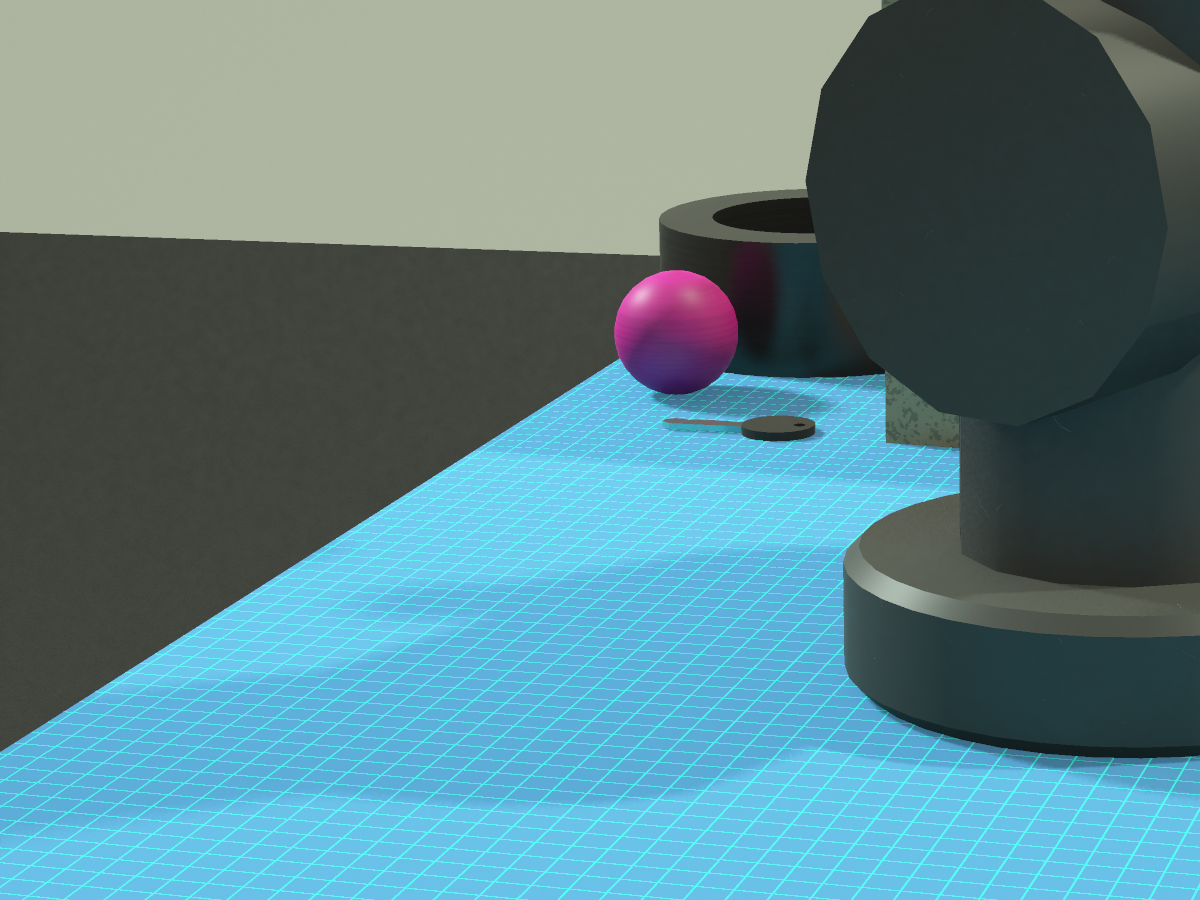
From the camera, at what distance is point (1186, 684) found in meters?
0.849

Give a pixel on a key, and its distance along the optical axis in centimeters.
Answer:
(752, 427), 118.7 centimeters

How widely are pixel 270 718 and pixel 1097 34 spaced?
26.8cm

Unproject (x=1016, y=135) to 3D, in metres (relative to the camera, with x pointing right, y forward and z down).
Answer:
(0.097, 0.839, -0.073)

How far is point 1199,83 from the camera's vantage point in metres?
0.832

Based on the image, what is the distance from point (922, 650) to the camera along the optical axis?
0.873m

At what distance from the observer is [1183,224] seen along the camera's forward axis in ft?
2.685

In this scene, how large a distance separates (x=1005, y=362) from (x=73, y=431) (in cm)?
420.9

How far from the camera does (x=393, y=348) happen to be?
5462 millimetres

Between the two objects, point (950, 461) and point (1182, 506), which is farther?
point (950, 461)

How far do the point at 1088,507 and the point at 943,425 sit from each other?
294mm

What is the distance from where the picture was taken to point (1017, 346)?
85.0cm

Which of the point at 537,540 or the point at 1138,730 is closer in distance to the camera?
the point at 1138,730

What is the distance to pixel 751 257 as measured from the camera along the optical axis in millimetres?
1267

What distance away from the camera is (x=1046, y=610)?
856mm

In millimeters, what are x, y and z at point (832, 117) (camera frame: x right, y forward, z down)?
(56, 876, -80)

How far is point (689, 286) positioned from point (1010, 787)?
42.2 centimetres
